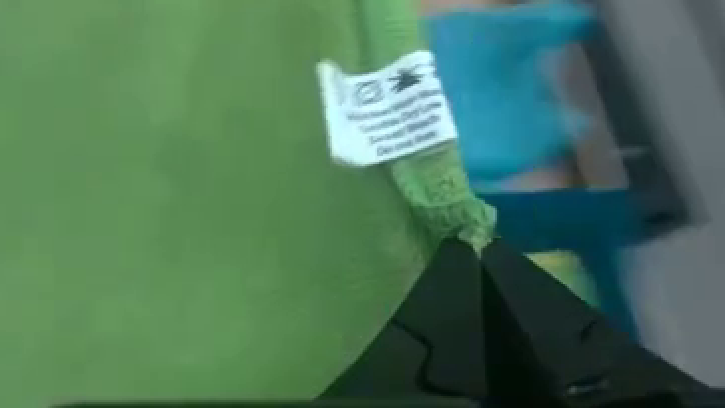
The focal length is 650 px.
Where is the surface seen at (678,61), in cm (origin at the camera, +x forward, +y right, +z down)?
(182.7, 92.8, -41.8)

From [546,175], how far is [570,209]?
0.054 m

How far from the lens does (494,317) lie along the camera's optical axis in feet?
0.283

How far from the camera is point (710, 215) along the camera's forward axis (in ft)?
5.625

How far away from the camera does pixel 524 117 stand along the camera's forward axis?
52.2 centimetres

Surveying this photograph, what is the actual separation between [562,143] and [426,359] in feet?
1.608

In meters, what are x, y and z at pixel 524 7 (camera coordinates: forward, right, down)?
(0.529, 0.136, -0.165)

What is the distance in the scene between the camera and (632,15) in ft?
5.952

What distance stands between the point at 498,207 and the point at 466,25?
0.152 m

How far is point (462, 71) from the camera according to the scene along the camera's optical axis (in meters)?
0.520

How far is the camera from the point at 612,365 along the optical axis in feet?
0.212

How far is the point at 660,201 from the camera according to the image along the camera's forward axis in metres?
0.922

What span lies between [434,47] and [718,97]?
1.668m

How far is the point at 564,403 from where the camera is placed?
6.2 centimetres

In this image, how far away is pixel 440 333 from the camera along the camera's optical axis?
0.072m

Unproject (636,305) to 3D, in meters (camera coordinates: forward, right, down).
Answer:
(0.482, 0.205, 0.075)
